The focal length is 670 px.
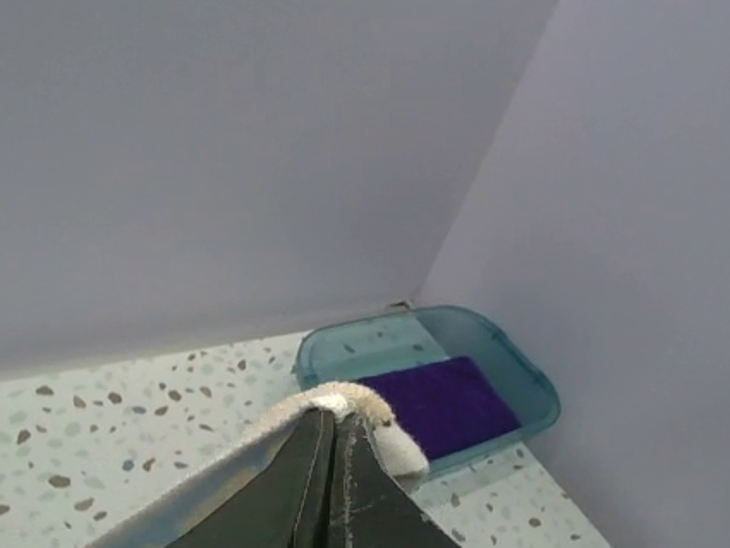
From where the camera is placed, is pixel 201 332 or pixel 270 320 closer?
pixel 201 332

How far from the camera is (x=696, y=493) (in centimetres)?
81.9

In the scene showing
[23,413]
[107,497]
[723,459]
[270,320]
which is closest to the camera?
[107,497]

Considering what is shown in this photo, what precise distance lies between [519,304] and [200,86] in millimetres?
566

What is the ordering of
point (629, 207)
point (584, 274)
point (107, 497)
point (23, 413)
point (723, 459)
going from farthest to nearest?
point (584, 274) > point (629, 207) > point (723, 459) > point (23, 413) > point (107, 497)

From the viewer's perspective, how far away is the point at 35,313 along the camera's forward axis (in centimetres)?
76.9

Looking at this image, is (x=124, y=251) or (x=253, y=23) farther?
(x=124, y=251)

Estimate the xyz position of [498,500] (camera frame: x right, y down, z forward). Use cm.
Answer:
(17.7, 30.0, 86.7)

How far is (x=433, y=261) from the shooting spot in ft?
3.780

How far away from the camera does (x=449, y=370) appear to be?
3.348 feet

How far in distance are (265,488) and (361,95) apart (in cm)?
78.1

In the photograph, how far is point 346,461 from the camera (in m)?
0.107

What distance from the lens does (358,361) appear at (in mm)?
997

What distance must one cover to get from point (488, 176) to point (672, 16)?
338 millimetres

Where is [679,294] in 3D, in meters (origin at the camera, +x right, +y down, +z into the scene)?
(0.391, 0.026, 0.823)

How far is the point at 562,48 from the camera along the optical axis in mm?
928

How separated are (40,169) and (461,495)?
2.034ft

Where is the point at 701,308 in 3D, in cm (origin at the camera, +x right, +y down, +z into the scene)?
(40.9, 4.2, 80.3)

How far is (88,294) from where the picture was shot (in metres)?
0.794

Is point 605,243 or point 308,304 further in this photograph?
point 308,304

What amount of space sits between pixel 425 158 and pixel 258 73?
31.7cm

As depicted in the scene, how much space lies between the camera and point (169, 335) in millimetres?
903

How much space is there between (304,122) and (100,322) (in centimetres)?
35.1
